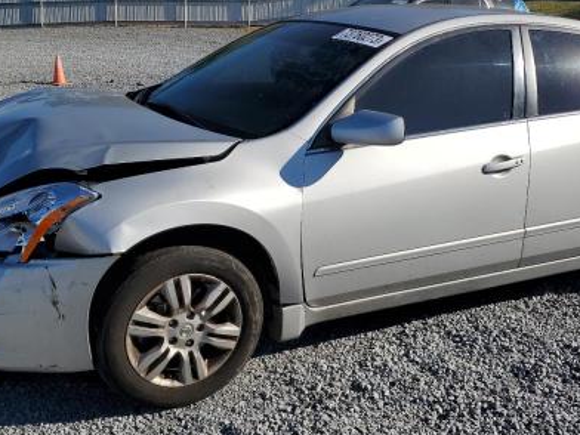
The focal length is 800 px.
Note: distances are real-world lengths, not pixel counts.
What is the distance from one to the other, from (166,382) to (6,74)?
1251 cm

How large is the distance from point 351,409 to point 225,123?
1.47 metres

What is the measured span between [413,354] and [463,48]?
5.16 feet

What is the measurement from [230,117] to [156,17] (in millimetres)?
25776

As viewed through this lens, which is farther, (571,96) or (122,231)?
(571,96)

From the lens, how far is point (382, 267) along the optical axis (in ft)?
12.4

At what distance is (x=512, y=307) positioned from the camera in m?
4.56

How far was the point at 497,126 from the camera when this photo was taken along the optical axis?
4037 millimetres

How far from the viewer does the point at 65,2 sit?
27645 mm

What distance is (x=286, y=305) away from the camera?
3606 millimetres

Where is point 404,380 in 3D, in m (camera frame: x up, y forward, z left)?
(-0.76, 3.69, -0.53)

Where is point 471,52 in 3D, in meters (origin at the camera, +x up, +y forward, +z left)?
(0.84, 4.09, -0.93)

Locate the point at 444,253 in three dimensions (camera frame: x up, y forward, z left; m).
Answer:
(-0.18, 3.94, -0.77)

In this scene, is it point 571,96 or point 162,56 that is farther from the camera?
point 162,56

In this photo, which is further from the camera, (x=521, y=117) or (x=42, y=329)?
(x=521, y=117)

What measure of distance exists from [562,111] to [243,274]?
2026 mm

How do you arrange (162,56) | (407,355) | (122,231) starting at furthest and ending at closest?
1. (162,56)
2. (407,355)
3. (122,231)

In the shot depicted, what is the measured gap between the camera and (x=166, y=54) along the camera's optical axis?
1887cm

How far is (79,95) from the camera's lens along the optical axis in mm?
4495

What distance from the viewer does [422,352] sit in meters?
3.96

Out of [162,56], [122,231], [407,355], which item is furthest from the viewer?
[162,56]

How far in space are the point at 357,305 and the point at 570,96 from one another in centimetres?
168

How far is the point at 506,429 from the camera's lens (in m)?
3.31
